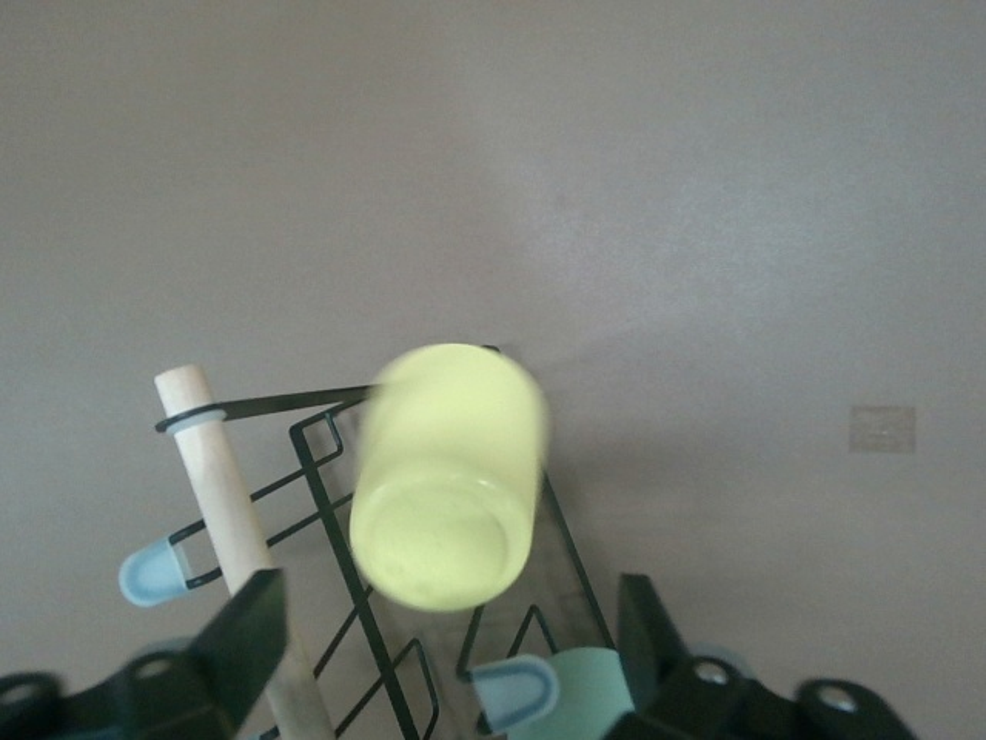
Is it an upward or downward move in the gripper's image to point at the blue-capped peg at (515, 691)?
Down.
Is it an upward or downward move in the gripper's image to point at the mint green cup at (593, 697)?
Down.
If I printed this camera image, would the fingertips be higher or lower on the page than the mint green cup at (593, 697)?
In the camera image, the fingertips appear higher than the mint green cup at (593, 697).
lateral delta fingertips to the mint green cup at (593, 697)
Maybe 5.4 centimetres right.
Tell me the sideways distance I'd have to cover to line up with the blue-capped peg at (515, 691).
That's 1.6 centimetres right.
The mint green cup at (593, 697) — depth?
That's 26.0 centimetres.
